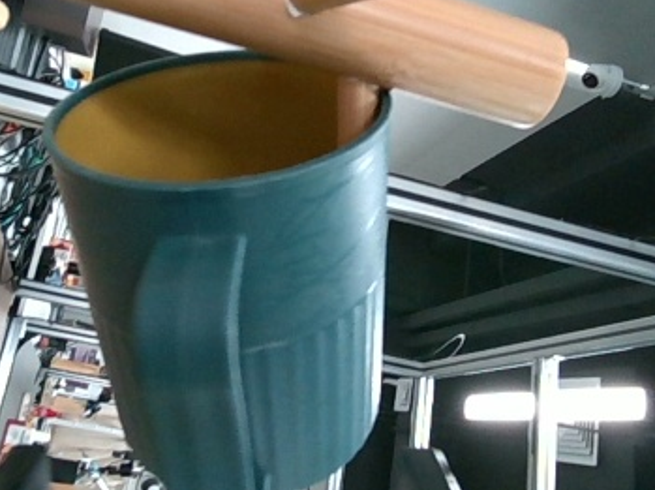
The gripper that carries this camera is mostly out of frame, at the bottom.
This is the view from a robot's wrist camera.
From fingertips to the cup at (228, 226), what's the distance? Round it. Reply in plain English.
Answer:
The cup at (228, 226) lies roughly 6 cm from the fingertips.
